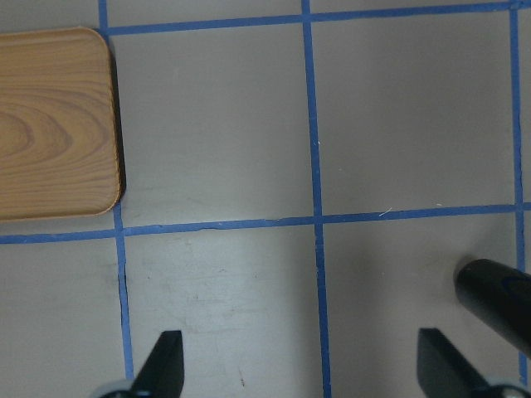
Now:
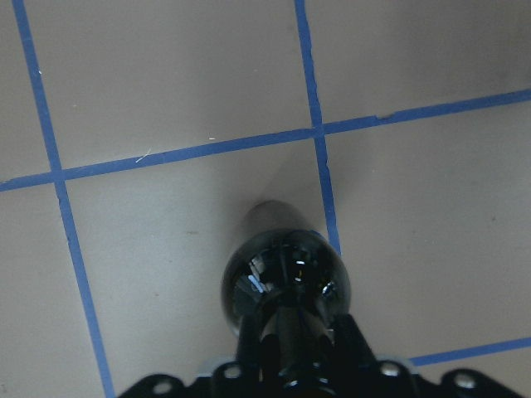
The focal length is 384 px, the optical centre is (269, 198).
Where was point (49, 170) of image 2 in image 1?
[312, 214]
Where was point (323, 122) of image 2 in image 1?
[524, 201]
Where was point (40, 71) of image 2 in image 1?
[318, 142]
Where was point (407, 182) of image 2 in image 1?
out of view
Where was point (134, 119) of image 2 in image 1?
[383, 184]
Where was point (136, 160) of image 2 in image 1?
[379, 214]
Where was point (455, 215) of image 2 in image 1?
out of view
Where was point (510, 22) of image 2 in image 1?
out of view
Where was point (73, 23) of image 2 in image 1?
[349, 111]
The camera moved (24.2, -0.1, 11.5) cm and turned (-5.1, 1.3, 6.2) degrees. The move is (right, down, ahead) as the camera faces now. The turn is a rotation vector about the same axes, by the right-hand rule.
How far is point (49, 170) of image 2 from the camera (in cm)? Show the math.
Same point in image 1: (312, 214)
Lens distortion: small
Corrected for the turn = (312, 214) rotated by (5.1, -1.3, -6.2) degrees = (303, 176)
Shift in x = 303 - 49 = 254 px
Pixels from centre = 303 - 269 = 34 px
Depth = (focal length * move right - pixels from centre * move ahead) / shift = (384 * 24.2 - 34 * 11.5) / 254 = (9292.8 - 391) / 254 = 8901.8 / 254 = 35.0 cm
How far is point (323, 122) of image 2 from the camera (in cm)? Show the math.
Same point in image 1: (524, 201)
Lens distortion: small
Corrected for the turn = (524, 201) rotated by (5.1, -1.3, -6.2) degrees = (510, 140)
Shift in x = 510 - 323 = 187 px
Pixels from centre = 510 - 269 = 241 px
Depth = (focal length * move right - pixels from centre * move ahead) / shift = (384 * 24.2 - 241 * 11.5) / 187 = (9292.8 - 2771.5) / 187 = 6521.3 / 187 = 34.9 cm
